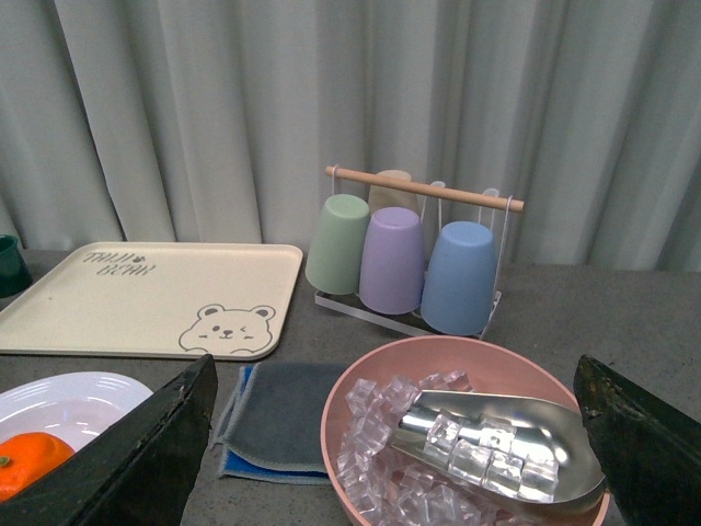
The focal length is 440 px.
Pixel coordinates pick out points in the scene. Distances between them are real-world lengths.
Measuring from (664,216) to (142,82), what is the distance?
79.1cm

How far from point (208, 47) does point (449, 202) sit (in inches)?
14.55

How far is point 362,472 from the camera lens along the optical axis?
31.4cm

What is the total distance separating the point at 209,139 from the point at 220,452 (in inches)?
16.88

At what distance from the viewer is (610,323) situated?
57.1 centimetres

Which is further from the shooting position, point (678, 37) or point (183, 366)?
point (678, 37)

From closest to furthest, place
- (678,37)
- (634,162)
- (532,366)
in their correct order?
(532,366)
(678,37)
(634,162)

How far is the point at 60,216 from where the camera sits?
721 millimetres

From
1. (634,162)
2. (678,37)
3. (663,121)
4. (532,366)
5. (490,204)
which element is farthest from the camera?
(634,162)

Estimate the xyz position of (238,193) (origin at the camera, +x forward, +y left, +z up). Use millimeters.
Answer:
(682, 177, 118)

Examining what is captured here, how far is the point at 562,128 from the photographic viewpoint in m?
0.635

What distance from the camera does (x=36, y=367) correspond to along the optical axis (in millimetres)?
510

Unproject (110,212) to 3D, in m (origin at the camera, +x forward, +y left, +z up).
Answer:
(0.715, 0.398, 0.093)

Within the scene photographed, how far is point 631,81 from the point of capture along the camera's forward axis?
56.6cm

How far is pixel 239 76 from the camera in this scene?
60.0 cm

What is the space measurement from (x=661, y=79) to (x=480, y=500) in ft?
1.993

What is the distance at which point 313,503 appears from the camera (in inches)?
14.31

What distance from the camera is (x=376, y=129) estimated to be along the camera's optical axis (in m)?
0.651

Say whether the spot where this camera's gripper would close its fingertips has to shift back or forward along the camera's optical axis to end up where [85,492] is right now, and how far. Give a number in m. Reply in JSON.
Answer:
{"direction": "back", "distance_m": 0.039}

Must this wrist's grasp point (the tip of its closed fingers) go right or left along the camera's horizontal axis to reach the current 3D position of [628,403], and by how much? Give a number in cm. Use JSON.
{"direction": "right", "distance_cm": 4.5}

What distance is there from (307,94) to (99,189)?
0.373 meters

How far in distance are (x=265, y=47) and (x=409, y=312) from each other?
0.398 m

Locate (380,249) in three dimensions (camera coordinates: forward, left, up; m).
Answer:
(0.474, -0.032, 0.021)

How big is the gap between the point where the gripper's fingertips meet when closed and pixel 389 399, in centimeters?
27.2

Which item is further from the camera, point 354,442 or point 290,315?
point 290,315

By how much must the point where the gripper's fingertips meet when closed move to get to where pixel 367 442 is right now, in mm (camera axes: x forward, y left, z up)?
(233, -5, -110)

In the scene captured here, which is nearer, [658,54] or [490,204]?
[490,204]
